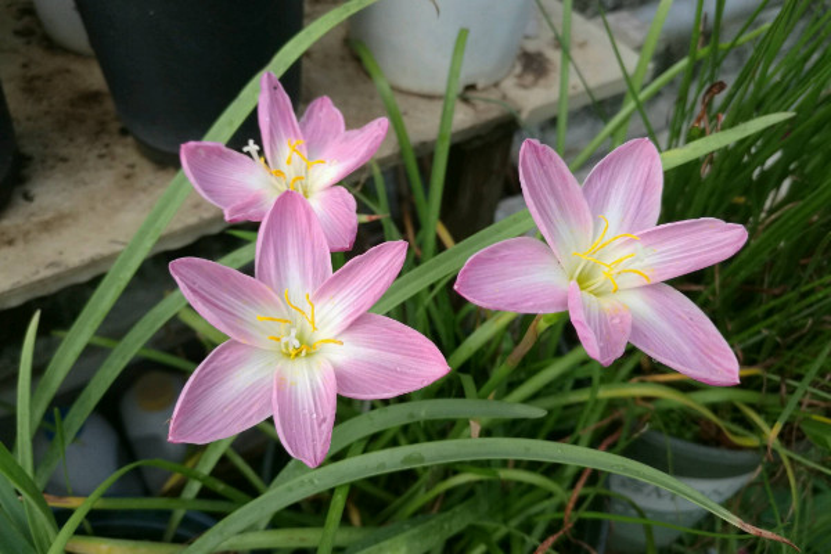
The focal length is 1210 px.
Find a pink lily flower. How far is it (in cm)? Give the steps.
Location: (610, 261)
Endpoints: (524, 194), (737, 363)
Size in pixels = √((737 − 524)² + (363 − 194)²) = 272 px
Physical size ≈ 6.6 cm
Distance = focal length × physical size ÷ size in pixels = 1210 × 6.6 ÷ 272 = 29.4 cm
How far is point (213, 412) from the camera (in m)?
0.281
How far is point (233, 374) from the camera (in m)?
0.289
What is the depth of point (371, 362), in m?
0.291
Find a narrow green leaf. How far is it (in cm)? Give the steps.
Location: (121, 363)
Endpoints: (35, 479), (248, 244)
Size in pixels = √((248 − 35)² + (479 − 244)²) = 317 px
Physical size ≈ 9.2 cm
Distance = focal length × physical size ÷ size in pixels = 1210 × 9.2 ÷ 317 = 35.1 cm
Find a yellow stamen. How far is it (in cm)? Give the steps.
Location: (605, 265)
Endpoints: (608, 220), (612, 291)
Size in pixels = √((612 − 608)² + (291 − 220)²) = 71 px
Physical size ≈ 1.8 cm
Distance = focal length × physical size ÷ size in pixels = 1210 × 1.8 ÷ 71 = 30.7 cm
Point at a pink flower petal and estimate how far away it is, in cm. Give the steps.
Location: (679, 249)
Endpoints: (621, 266), (745, 230)
Size in pixels = √((745 − 621)² + (266 − 230)²) = 129 px
Physical size ≈ 3.2 cm
Distance = focal length × physical size ÷ size in pixels = 1210 × 3.2 ÷ 129 = 30.0 cm
